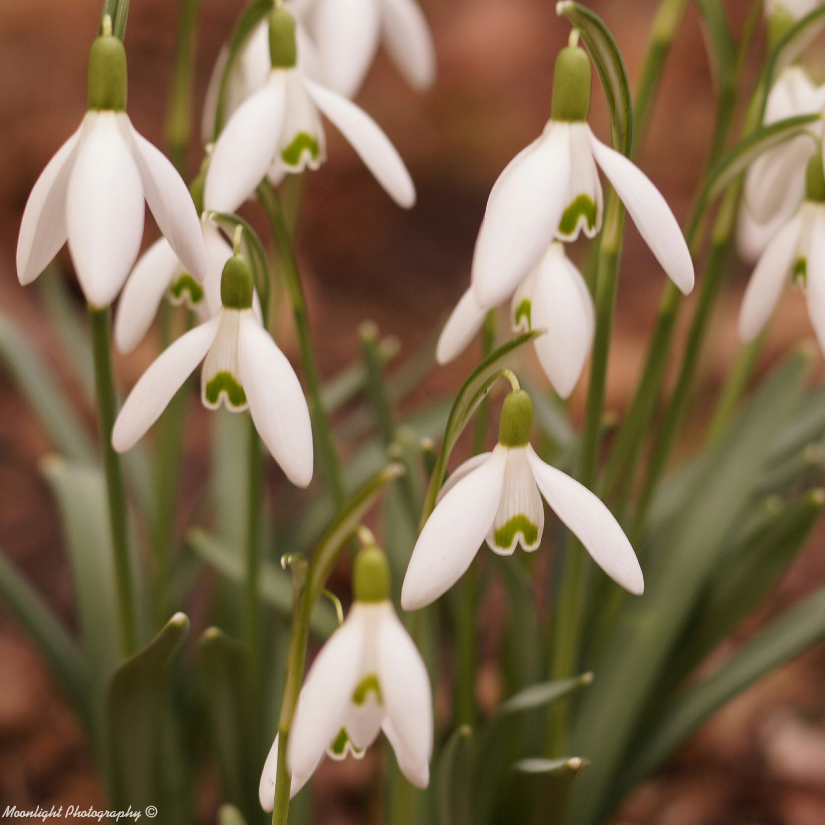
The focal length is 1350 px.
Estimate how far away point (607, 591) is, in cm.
20.7
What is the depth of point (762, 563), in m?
0.21
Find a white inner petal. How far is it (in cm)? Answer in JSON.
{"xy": [517, 508], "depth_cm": 13.8}
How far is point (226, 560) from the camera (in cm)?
21.0
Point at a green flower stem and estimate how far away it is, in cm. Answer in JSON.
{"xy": [587, 474], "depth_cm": 16.9}
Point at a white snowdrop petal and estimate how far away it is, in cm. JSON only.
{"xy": [104, 210], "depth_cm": 12.8}
